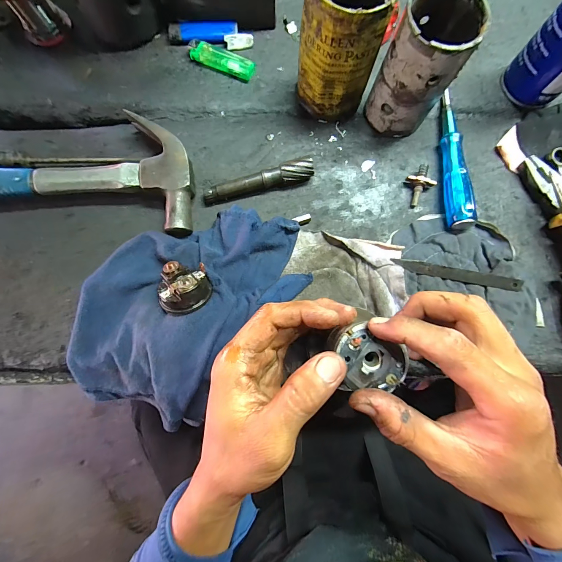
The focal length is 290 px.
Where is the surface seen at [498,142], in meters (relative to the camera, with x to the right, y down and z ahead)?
(0.250, -0.159, 0.335)

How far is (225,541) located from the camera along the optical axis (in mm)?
228

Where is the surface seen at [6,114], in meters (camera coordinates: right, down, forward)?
(-0.329, -0.199, 0.349)

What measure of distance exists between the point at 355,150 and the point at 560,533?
0.344 meters

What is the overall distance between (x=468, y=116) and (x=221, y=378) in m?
0.395

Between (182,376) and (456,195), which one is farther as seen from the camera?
(456,195)

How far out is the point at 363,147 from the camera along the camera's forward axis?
328mm

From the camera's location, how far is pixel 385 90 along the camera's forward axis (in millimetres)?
286

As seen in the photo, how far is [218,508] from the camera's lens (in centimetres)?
19.5

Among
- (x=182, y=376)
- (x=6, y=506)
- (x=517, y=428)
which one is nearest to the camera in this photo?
(x=517, y=428)

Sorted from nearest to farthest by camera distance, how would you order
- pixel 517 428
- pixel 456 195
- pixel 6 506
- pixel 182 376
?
pixel 517 428 → pixel 182 376 → pixel 456 195 → pixel 6 506

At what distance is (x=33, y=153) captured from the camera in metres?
0.317

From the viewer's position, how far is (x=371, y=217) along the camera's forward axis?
0.314m

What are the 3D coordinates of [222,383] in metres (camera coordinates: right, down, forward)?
(-0.038, 0.067, 0.189)

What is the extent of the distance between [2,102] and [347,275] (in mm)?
445

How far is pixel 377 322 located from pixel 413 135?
25.7 cm

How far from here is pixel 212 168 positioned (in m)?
0.324

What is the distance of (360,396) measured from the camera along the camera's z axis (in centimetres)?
18.0

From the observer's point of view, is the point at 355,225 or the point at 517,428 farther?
the point at 355,225

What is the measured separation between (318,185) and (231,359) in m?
0.214

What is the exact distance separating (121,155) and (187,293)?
0.621ft

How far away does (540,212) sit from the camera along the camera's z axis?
12.26 inches

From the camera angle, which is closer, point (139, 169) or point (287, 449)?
point (287, 449)
